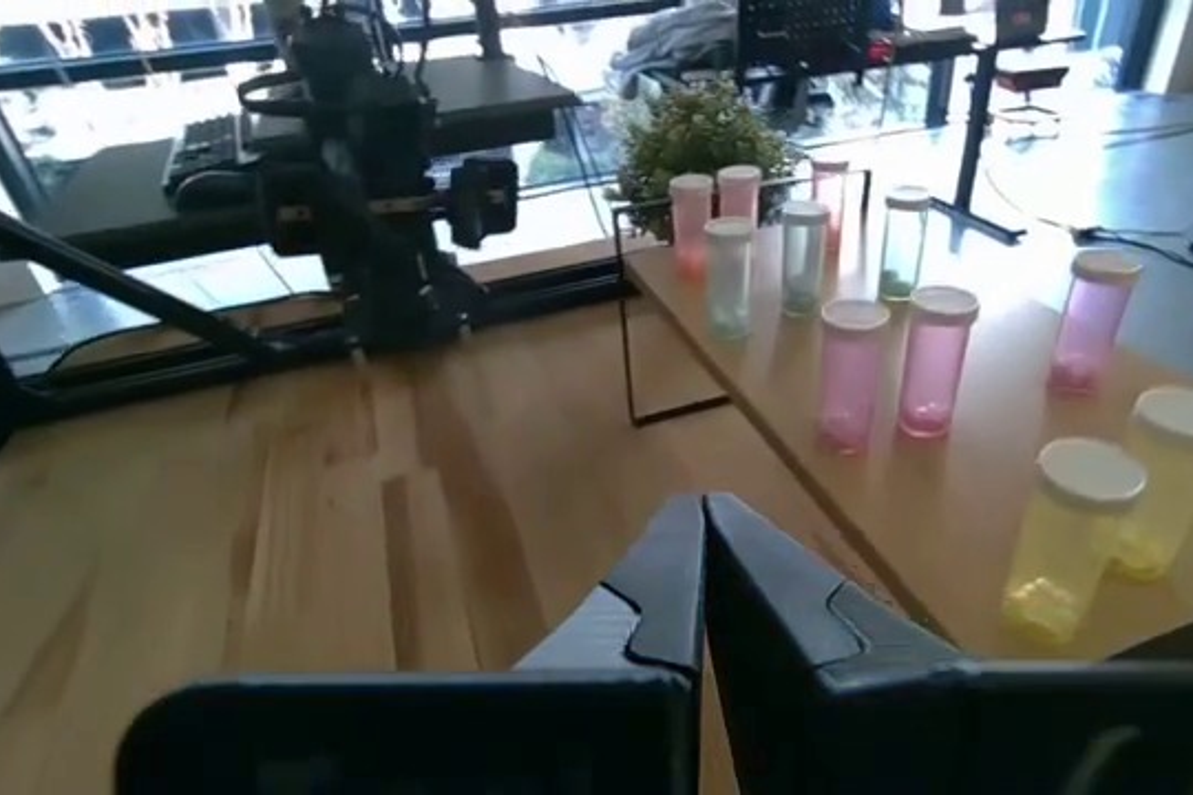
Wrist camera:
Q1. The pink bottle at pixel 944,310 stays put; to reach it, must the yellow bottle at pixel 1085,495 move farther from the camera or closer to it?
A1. farther

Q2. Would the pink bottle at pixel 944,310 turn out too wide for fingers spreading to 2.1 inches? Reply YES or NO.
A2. NO

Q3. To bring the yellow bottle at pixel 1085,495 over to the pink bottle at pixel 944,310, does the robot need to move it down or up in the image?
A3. up

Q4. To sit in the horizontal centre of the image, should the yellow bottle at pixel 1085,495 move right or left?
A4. left

